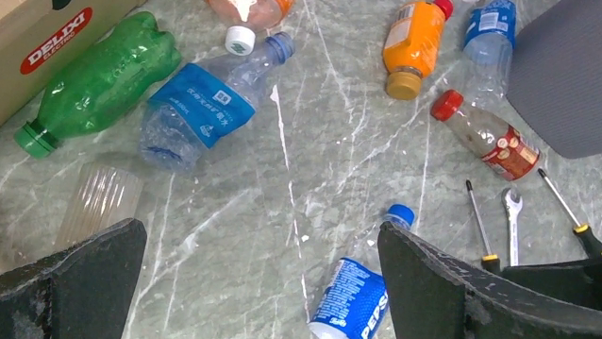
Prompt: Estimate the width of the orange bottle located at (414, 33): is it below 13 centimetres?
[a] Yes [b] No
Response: [a]

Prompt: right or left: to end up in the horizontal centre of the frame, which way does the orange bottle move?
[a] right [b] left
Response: [b]

